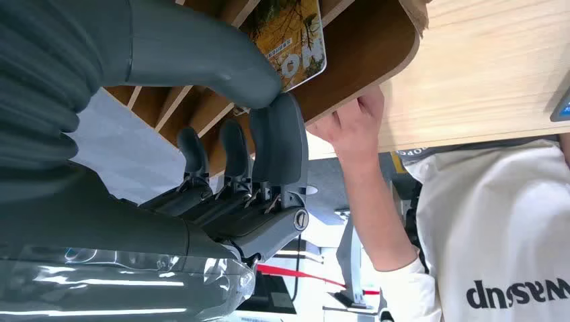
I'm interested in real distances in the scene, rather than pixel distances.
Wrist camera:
1. Please compute the straight-line distance between point (473, 225) and point (478, 278).
About 4.4 inches
2. does point (473, 225) sit further than 39 inches away from the lens
No
3. For this image, determine the depth of point (497, 242).
About 25.3 inches
4. What's the distance from my viewpoint to point (478, 278)?
About 25.1 inches
5. From the camera, how far is point (510, 229)?
About 25.4 inches
6. In this picture, how far from the camera is point (507, 216)?
About 25.6 inches
7. What's the depth to point (478, 257)?
About 25.5 inches
